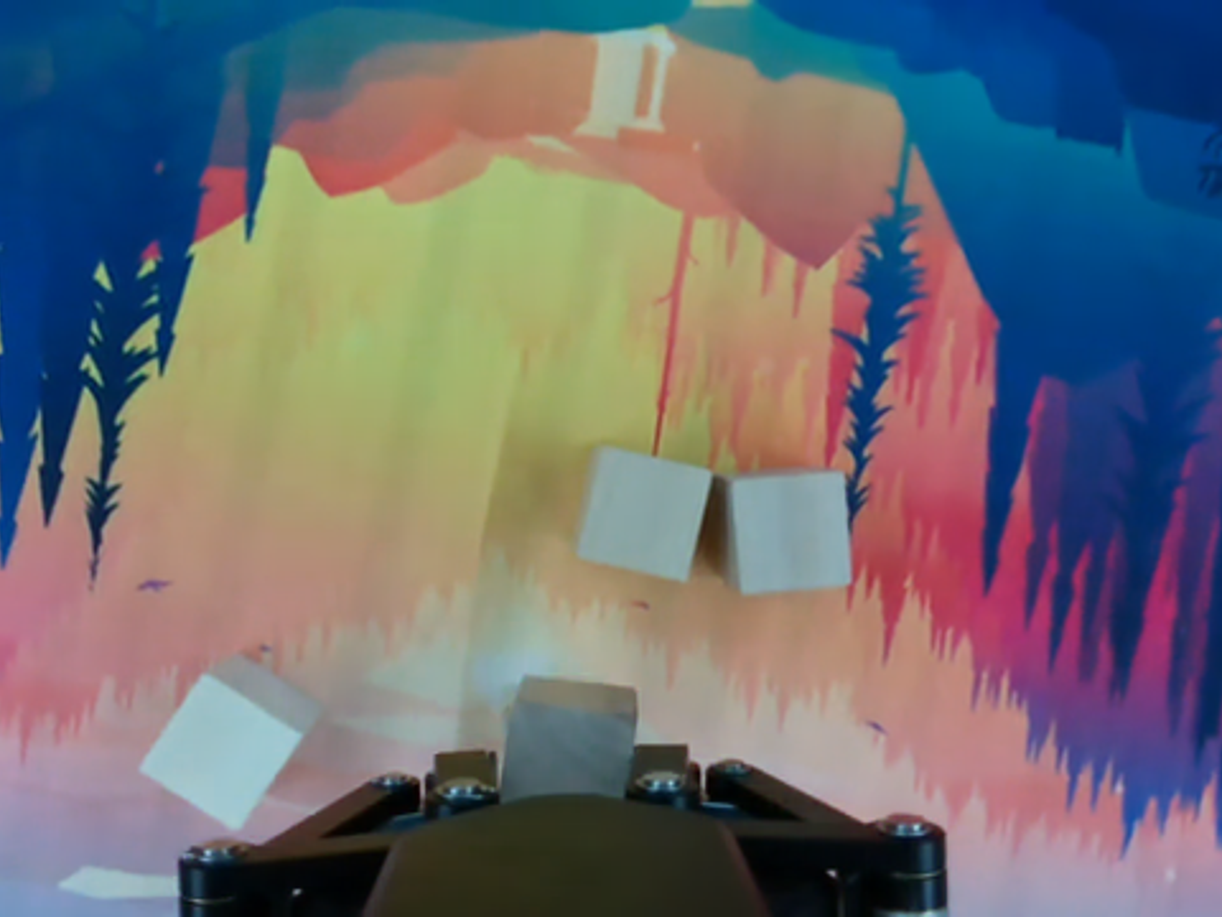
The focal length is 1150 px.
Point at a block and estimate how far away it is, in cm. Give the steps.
Pixel: (240, 724)
Edges: (188, 800), (272, 675)
Span in the image = sqrt((272 - 188)^2 + (800 - 675)^2) = 151 px
Real span ≈ 3.8 cm
Distance from the camera = focal length * real span / span in the image = 1150 * 3.8 / 151 = 28.9 cm
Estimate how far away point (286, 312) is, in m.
0.320
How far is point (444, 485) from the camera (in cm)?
32.4
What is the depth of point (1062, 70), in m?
0.327
